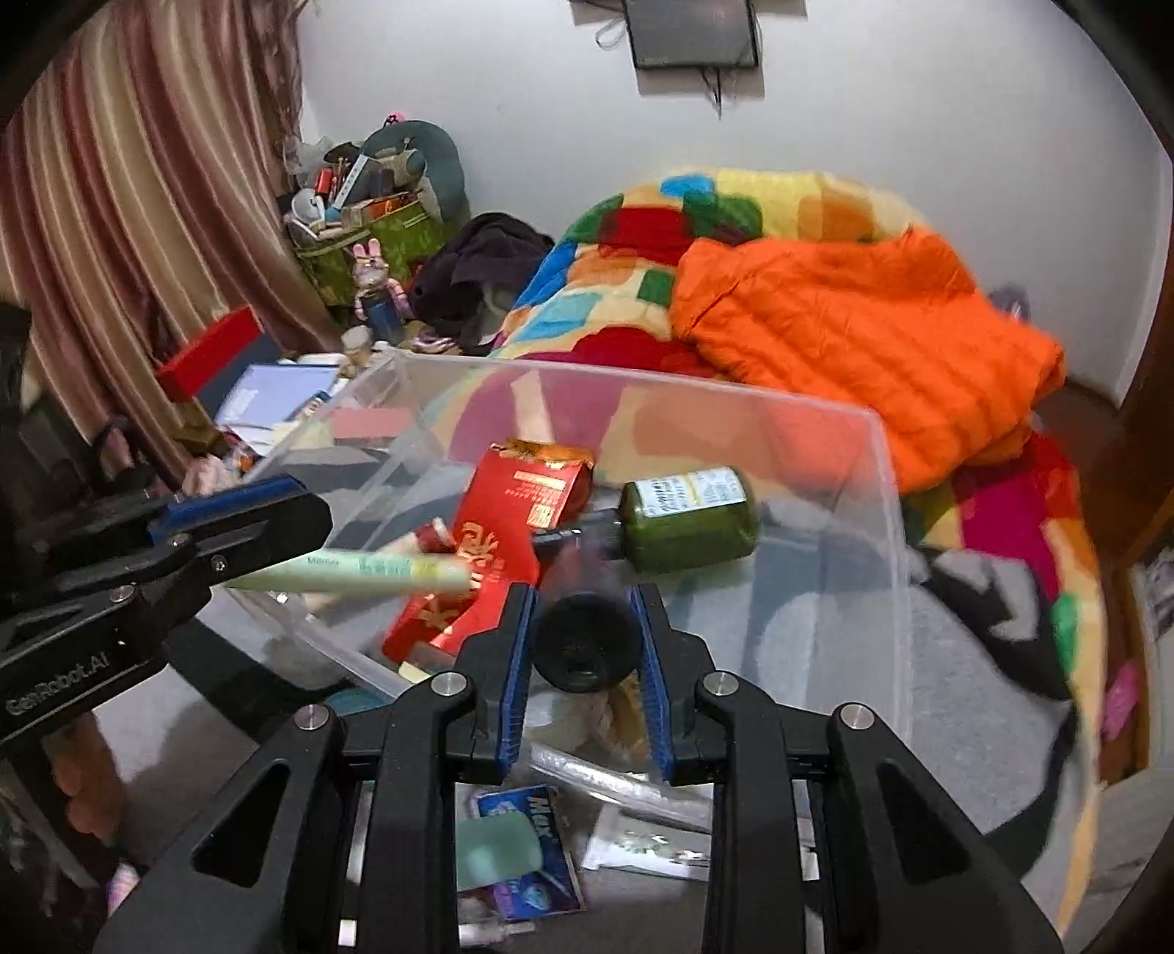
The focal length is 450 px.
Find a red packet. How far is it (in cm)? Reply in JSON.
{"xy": [507, 529], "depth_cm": 21.0}
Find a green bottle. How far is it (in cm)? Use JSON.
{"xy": [690, 525], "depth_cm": 17.6}
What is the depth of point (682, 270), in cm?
56.1
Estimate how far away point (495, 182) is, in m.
1.467
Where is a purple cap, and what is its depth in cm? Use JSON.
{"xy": [582, 643], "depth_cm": 9.9}
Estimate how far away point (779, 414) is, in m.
0.177
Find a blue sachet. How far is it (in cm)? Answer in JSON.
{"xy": [557, 867], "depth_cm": 10.6}
